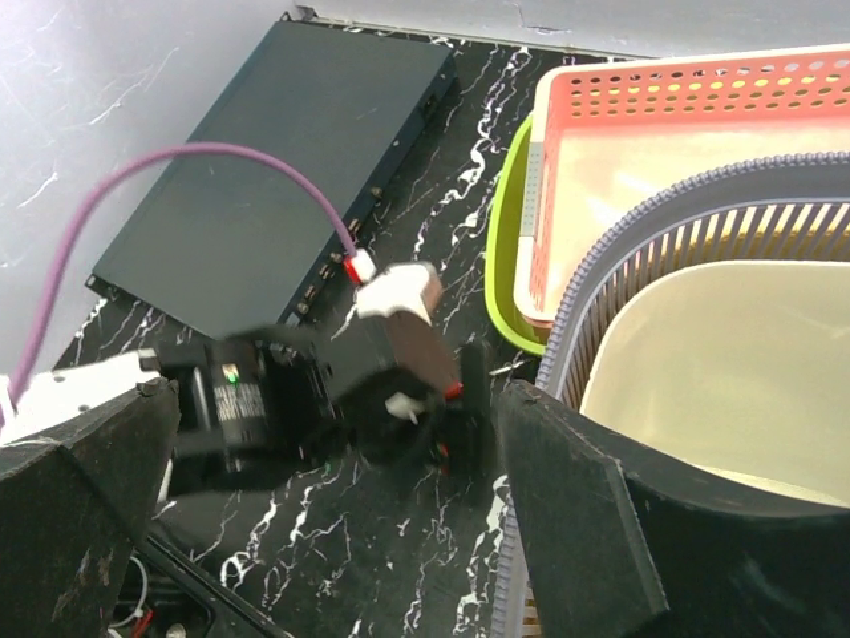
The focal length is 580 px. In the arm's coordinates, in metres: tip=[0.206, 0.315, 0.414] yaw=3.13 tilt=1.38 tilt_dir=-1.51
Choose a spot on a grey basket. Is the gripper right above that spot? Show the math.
Grey basket: at (821, 206)
Going straight down, the gripper lands at: (511, 550)
Error right in the image: about 0.155 m
Error up in the image: about 0.076 m
Image right, in the arm's axes = (cos(yaw), sin(yaw)) = (cos(3.13), sin(3.13)) = (-1.000, 0.012)
Image up, in the arm's axes = (-sin(yaw), cos(yaw)) = (-0.012, -1.000)
Move = error right * image right + error up * image up = 0.155 * (-1.000, 0.012) + 0.076 * (-0.012, -1.000) = (-0.156, -0.074) m
Target = tip + move = (0.206, 0.315) + (-0.156, -0.074) = (0.050, 0.241) m
Length of the move = sqrt((-0.156)^2 + (-0.074)^2) = 0.173 m
Lined up (within 0.02 m)? 0.173 >= 0.02, so no
